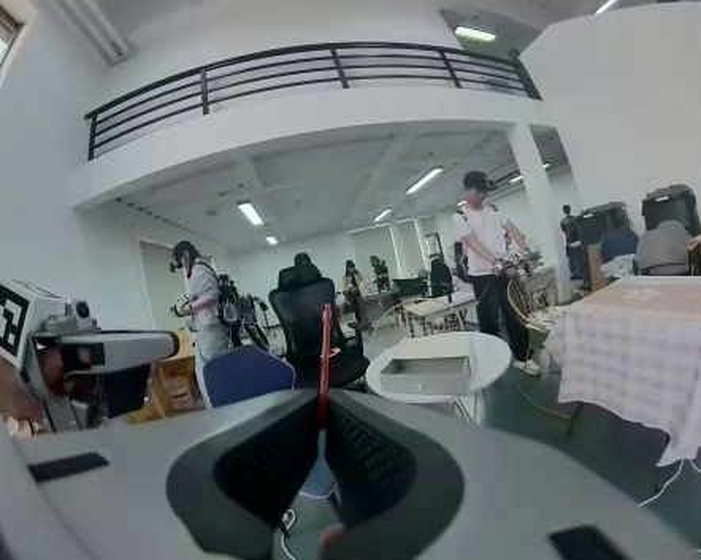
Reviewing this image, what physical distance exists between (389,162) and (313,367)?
10.451 ft

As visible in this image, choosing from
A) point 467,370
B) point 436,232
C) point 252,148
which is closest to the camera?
point 467,370

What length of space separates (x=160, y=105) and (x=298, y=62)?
5.454 ft

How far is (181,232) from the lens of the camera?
13.742 ft

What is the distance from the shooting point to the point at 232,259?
484.8cm

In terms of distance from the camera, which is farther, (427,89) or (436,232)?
(436,232)

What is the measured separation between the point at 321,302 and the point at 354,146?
7.591 feet

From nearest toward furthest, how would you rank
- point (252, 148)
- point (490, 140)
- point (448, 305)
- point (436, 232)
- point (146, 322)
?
point (252, 148) → point (448, 305) → point (146, 322) → point (490, 140) → point (436, 232)

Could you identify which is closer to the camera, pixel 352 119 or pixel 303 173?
pixel 352 119

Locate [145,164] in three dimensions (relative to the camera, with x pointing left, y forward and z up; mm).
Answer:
(1988, 1709, 1141)

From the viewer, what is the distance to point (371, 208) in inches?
204.05

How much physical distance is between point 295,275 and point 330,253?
3.394 meters

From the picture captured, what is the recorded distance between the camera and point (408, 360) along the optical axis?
0.748 metres

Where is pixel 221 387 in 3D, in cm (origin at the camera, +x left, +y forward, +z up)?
(47.3, 77.1, -40.6)

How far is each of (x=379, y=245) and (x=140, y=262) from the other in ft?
14.810

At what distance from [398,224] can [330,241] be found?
1590mm

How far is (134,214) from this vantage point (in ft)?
8.716

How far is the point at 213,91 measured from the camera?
76.81 inches

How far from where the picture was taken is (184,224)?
157.90 inches

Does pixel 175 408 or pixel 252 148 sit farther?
pixel 175 408

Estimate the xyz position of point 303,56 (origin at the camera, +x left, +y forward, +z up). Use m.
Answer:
(0.489, 2.133, 2.617)

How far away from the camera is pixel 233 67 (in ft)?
6.471

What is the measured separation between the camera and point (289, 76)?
2129 millimetres
